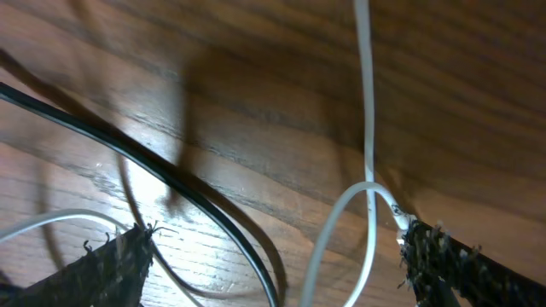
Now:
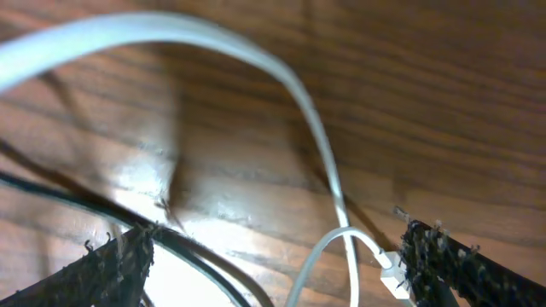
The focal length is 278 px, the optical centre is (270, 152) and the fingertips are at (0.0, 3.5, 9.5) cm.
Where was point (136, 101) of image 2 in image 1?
[157, 17]
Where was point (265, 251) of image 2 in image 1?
[279, 201]
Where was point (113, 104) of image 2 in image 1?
[130, 18]
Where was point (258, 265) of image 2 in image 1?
[270, 216]
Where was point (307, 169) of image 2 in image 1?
[335, 118]
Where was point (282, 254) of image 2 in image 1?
[297, 207]
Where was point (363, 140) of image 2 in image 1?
[401, 92]
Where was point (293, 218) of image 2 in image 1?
[313, 170]
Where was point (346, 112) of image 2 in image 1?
[388, 58]
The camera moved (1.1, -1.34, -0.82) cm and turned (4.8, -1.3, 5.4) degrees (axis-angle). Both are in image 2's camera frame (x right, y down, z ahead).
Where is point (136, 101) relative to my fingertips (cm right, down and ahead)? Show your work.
Match in image 1: (157, 17)
Lens distortion: small
Corrected for the turn = (157, 17) rotated by (-4.8, 1.3, -5.4) degrees = (157, 56)
Disparity in y = 56 - 101 = -45 px
Pixels from centre = 56 - 152 = -96 px
Depth = (focal length * move down - pixels from centre * move ahead) / disparity = (278 * (-1.34) - (-96) * (-0.82)) / (-45) = (-372.52 - 78.72) / (-45) = -451.24 / (-45) = 10.0 cm
Right of the camera = (x - centre x) * depth / focal length = (136 - 270) * 10.0 / 278 = -4.8 cm
Down from the camera = (y - centre y) * depth / focal length = (101 - 152) * 10.0 / 278 = -1.8 cm
Offset = (right, down, depth) - fingertips = (-4.8, -1.8, 10.0) - (0.0, 3.5, 9.5) = (-4.8, -5.3, 0.5) cm
Between the fingers? no
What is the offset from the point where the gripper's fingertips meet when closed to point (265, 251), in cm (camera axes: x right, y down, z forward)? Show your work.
Match in image 1: (279, 201)
Lens distortion: small
Corrected for the turn = (279, 201) rotated by (-4.8, 1.3, -5.4) degrees = (291, 224)
Disparity in y = 224 - 251 = -27 px
Pixels from centre = 224 - 152 = 72 px
Depth = (focal length * move down - pixels from centre * move ahead) / disparity = (278 * (-1.34) - 72 * (-0.82)) / (-27) = (-372.52 - (-59.04)) / (-27) = -313.48 / (-27) = 11.6 cm
Right of the camera = (x - centre x) * depth / focal length = (265 - 270) * 11.6 / 278 = -0.2 cm
Down from the camera = (y - centre y) * depth / focal length = (251 - 152) * 11.6 / 278 = 4.1 cm
Offset = (right, down, depth) - fingertips = (-0.2, 4.1, 11.6) - (0.0, 3.5, 9.5) = (-0.2, 0.6, 2.1) cm
Between the fingers? no
